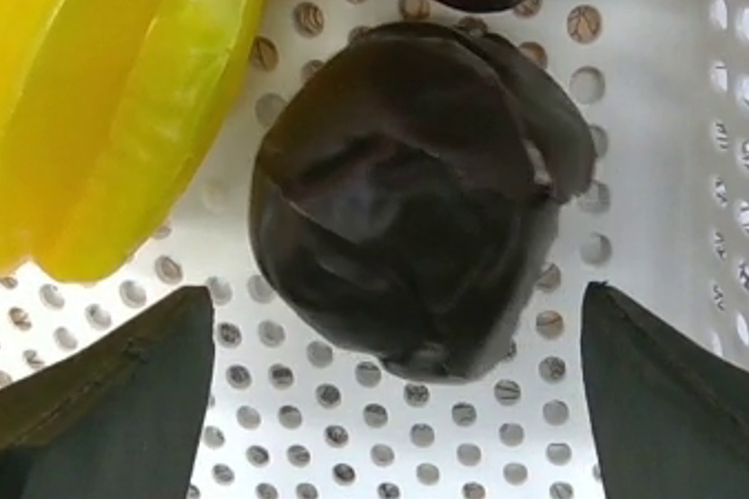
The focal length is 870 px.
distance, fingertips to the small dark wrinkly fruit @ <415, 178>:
0.033 metres
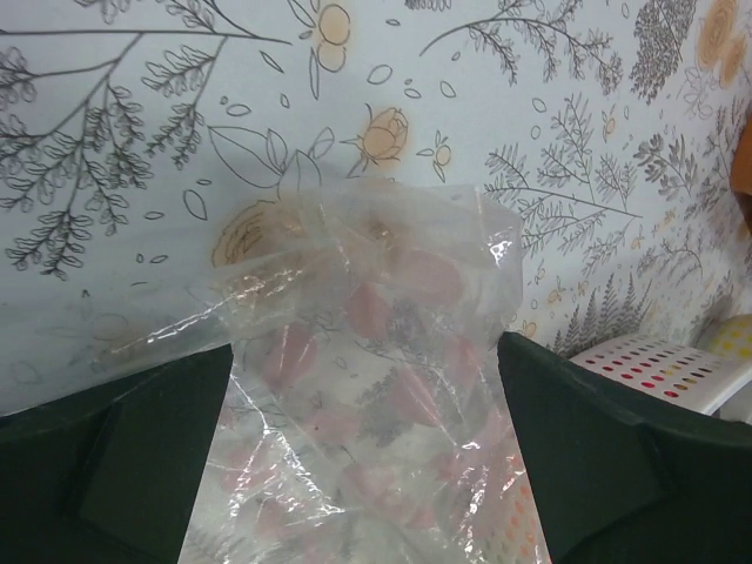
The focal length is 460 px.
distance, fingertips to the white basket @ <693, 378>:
0.214 metres
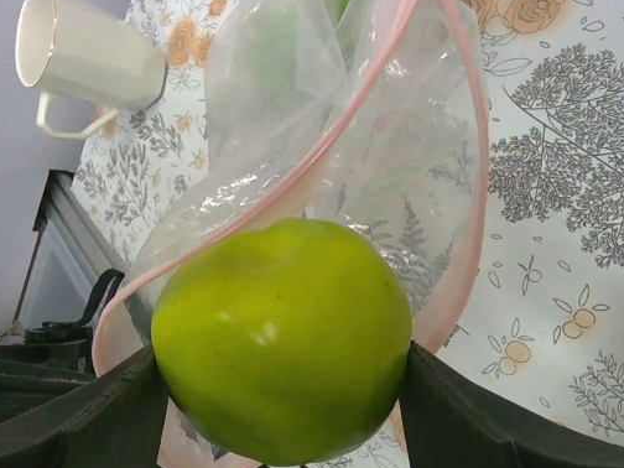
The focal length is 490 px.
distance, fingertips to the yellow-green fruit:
0.041 metres
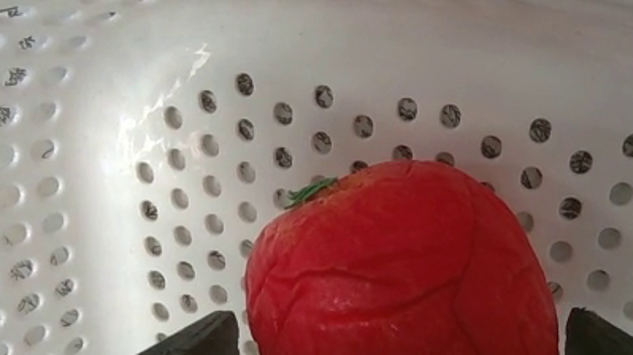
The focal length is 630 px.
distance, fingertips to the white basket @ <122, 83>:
0.097 metres
